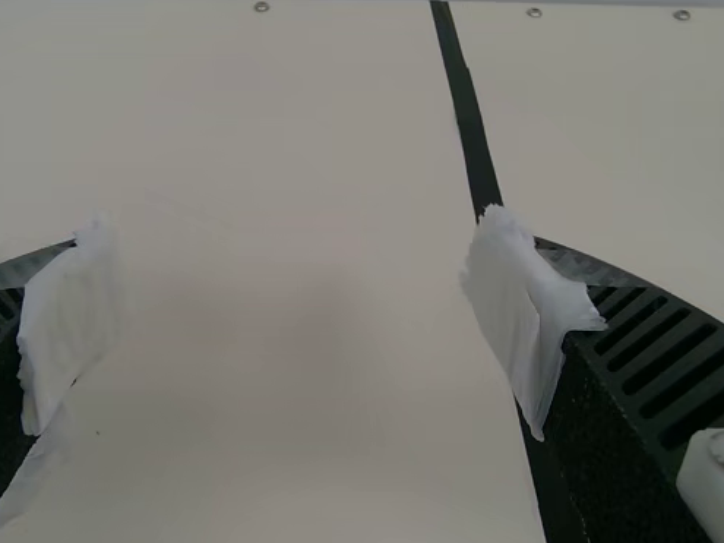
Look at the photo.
excess range of point column 686, row 177 relative to point column 5, row 287 (mm) = 315
viewer distance to point column 199, row 151 (mm) = 399
point column 41, row 56 to point column 252, row 482 straight line (mm) = 402
dist point column 383, row 507 to point column 5, row 287 (mm) = 217
